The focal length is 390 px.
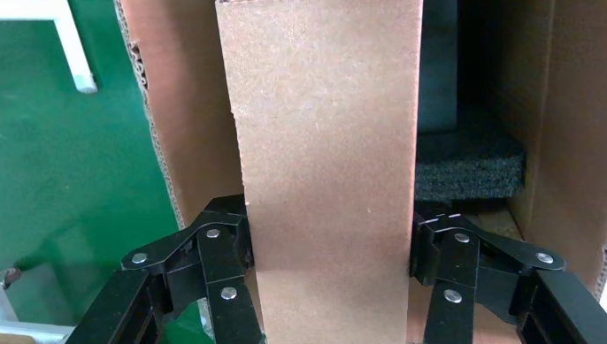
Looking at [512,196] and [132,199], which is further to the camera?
[132,199]

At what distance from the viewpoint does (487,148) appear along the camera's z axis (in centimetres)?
39.1

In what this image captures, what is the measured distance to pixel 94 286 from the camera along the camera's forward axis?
1680 millimetres

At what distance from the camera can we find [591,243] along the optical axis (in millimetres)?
238

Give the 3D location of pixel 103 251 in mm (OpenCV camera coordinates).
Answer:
(-832, 331, 1557)

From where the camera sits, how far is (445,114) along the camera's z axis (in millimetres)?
444

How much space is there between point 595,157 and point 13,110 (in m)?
1.62

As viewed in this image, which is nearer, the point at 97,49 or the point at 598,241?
the point at 598,241

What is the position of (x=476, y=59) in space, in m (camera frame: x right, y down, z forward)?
(0.227, -0.148, 0.513)

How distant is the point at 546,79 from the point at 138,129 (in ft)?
3.88

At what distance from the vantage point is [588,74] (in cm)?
24.0

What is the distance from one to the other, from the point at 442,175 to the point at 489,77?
181 mm

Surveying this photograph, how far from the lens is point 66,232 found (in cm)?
155.0

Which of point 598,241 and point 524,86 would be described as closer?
point 598,241

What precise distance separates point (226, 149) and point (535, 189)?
280 mm

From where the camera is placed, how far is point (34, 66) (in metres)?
1.21

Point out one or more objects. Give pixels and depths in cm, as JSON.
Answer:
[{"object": "black foam", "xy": [465, 166], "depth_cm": 36.9}]

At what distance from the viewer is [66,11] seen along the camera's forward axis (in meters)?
1.08
